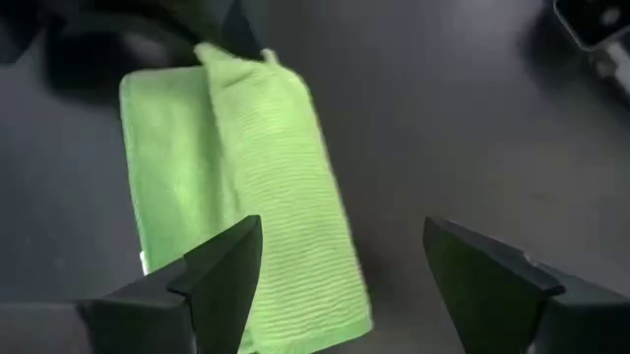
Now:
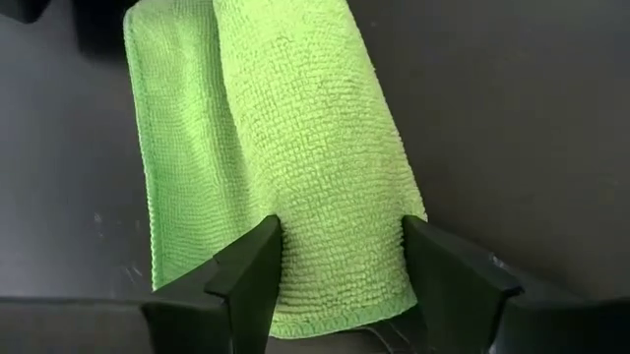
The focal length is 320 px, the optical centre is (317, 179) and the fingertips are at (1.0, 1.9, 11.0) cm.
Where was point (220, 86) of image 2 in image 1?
[210, 162]
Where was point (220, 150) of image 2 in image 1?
[208, 220]
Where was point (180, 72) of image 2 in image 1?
[173, 144]
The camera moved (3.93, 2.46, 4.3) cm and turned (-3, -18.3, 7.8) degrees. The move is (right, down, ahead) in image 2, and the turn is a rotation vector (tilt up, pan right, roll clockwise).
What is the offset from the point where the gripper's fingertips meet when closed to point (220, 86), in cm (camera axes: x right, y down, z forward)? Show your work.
Match in image 1: (210, 162)
Lens distortion: small
Corrected for the turn = (210, 162) rotated by (3, 18.3, -7.8) degrees = (313, 154)
Parallax in x = 313 - 220 = 93 px
Pixels from centre = 313 - 317 = -4 px
Depth = (focal length × move right - pixels from centre × move ahead) / parallax = (320 × 3.93 - (-4) × 4.3) / 93 = (1257.6 - (-17.2)) / 93 = 1274.8 / 93 = 13.7 cm
Right of the camera = (x - centre x) × depth / focal length = (220 - 317) × 13.7 / 320 = -4.2 cm
Down from the camera = (y - centre y) × depth / focal length = (86 - 179) × 13.7 / 320 = -4.0 cm
From the fingertips = (right, down, depth) - fingertips = (-4.2, -4.0, 13.7) - (1.0, 1.9, 11.0) = (-5.2, -5.9, 2.7) cm
If I closed now, would that point be between the fingertips? no
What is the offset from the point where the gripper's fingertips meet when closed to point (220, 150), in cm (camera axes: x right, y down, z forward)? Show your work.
Match in image 1: (208, 220)
Lens distortion: small
Corrected for the turn = (208, 220) rotated by (3, 18.3, -7.8) degrees = (319, 208)
Parallax in x = 319 - 220 = 99 px
Pixels from centre = 319 - 317 = 2 px
Depth = (focal length × move right - pixels from centre × move ahead) / parallax = (320 × 3.93 - 2 × 4.3) / 99 = (1257.6 - 8.6) / 99 = 1249 / 99 = 12.6 cm
Right of the camera = (x - centre x) × depth / focal length = (220 - 317) × 12.6 / 320 = -3.8 cm
Down from the camera = (y - centre y) × depth / focal length = (150 - 179) × 12.6 / 320 = -1.1 cm
From the fingertips = (right, down, depth) - fingertips = (-3.8, -1.1, 12.6) - (1.0, 1.9, 11.0) = (-4.8, -3.0, 1.6) cm
If I closed now, would that point be between the fingertips? no
